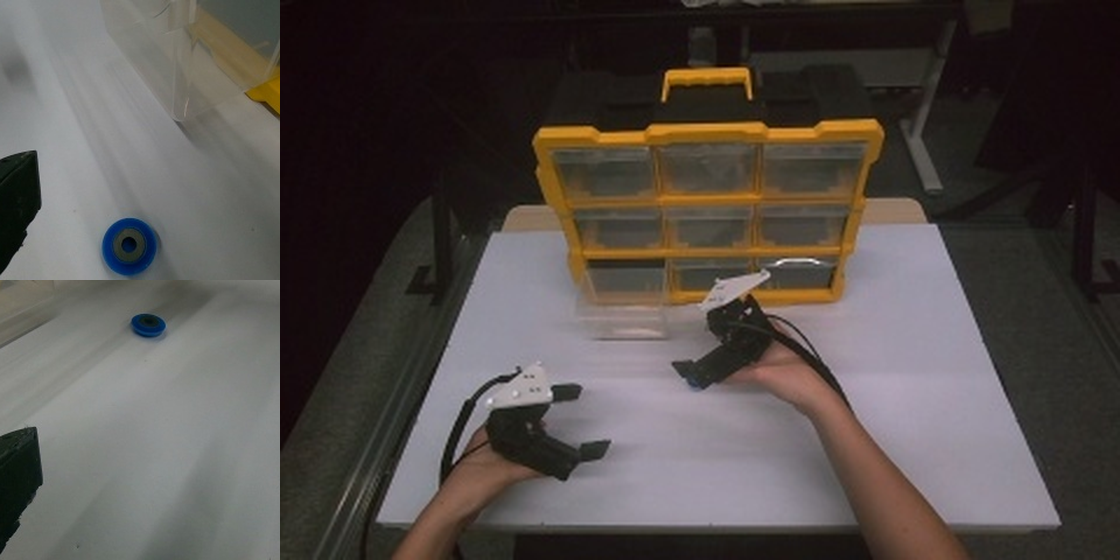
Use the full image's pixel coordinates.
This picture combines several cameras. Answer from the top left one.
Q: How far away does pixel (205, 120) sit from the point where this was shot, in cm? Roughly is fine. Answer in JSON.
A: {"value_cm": 19}
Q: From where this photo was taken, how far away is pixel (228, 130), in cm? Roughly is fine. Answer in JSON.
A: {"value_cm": 18}
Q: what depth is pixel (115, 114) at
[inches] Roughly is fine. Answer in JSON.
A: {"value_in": 8}
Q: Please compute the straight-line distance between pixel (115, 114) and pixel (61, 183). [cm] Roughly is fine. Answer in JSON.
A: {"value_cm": 7}
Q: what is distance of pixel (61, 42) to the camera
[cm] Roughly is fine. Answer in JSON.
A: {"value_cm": 25}
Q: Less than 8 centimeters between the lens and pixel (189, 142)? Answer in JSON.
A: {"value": false}
